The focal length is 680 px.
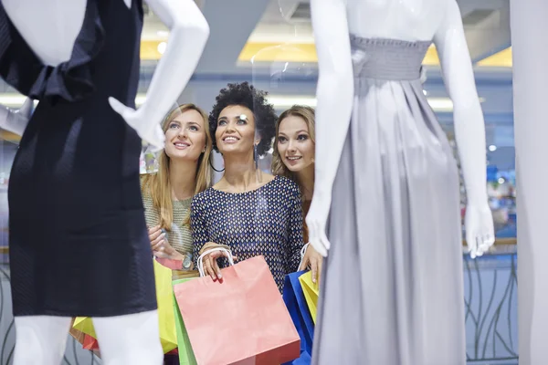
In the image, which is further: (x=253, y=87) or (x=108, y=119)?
(x=253, y=87)

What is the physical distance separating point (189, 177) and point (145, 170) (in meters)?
0.20

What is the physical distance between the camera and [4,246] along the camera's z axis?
10.1ft

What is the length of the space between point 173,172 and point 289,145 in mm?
540

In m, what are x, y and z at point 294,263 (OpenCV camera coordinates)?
(0.09, 0.35, 2.98)

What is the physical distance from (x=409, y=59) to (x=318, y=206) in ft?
1.87

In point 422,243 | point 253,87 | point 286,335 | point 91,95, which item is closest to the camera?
point 91,95

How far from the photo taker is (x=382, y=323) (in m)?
2.10

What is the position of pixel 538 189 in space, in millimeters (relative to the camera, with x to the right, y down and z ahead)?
(1042, 27, 2686)

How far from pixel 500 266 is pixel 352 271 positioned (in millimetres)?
1585

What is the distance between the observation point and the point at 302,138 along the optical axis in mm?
3092

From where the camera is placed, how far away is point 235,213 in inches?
115

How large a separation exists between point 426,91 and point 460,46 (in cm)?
111

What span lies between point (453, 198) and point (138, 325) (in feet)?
3.51

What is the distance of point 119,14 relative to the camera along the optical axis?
1.79 meters

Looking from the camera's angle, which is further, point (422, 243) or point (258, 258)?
point (258, 258)

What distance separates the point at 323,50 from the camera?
2.05 metres

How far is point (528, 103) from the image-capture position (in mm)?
2729

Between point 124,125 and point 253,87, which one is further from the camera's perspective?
point 253,87

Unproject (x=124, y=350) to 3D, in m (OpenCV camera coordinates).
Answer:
(-0.38, 0.43, 1.72)

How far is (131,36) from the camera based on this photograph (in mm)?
1809

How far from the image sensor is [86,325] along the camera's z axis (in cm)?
244

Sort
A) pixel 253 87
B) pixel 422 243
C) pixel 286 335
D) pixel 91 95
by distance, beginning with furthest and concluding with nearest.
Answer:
pixel 253 87 → pixel 286 335 → pixel 422 243 → pixel 91 95
